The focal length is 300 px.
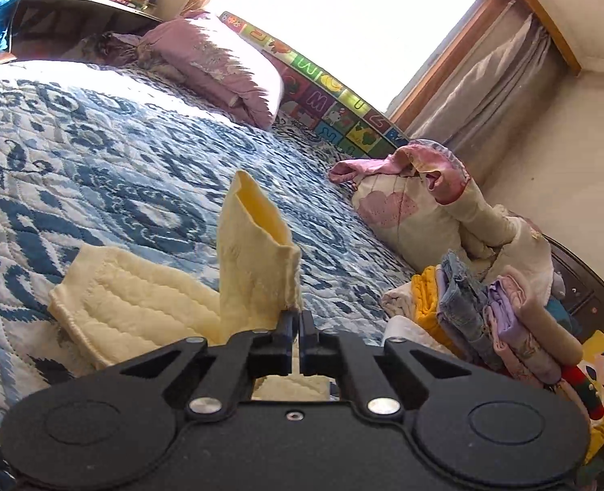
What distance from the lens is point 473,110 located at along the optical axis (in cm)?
154.0

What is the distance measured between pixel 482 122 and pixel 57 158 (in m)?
2.064

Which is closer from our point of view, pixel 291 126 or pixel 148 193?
pixel 148 193

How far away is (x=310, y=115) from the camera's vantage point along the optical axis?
1.677 metres

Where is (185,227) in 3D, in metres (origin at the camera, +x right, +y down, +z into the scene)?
(-0.160, -0.024, 0.393)

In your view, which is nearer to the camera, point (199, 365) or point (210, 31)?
point (199, 365)

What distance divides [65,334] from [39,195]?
0.189 metres

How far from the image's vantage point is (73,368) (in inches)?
6.55

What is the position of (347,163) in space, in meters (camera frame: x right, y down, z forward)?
(0.193, -0.349, 1.245)

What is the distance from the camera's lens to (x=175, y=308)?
247 mm

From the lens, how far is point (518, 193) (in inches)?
61.33

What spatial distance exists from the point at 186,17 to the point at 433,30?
1553 mm

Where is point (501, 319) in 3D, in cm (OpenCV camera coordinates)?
(41.5, 15.1, 51.2)

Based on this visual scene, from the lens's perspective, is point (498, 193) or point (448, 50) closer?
point (448, 50)

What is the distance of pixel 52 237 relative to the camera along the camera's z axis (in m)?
0.230

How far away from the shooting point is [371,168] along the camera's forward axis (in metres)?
1.152

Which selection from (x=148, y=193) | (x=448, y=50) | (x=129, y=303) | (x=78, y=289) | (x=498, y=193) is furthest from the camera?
(x=498, y=193)

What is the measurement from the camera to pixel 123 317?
20.7cm

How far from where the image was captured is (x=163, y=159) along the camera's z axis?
0.510m

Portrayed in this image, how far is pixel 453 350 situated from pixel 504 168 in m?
1.831

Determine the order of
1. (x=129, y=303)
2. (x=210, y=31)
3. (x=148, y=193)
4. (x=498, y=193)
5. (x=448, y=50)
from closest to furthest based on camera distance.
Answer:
(x=129, y=303)
(x=148, y=193)
(x=210, y=31)
(x=448, y=50)
(x=498, y=193)

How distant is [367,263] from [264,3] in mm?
1646

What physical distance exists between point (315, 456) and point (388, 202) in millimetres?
1046
